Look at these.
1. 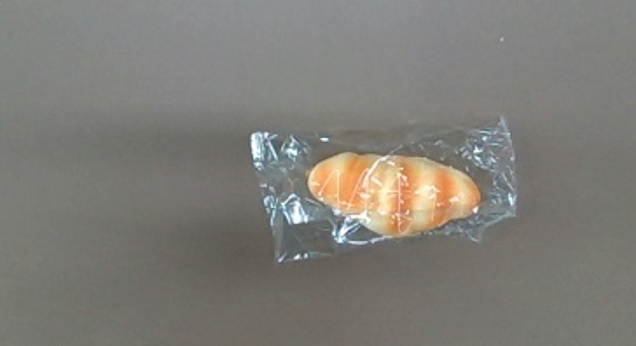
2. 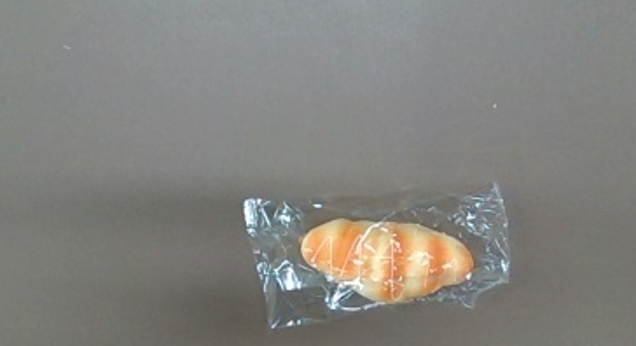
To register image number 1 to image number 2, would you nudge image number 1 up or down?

down

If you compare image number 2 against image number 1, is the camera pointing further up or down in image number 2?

up

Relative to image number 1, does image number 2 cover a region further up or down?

up

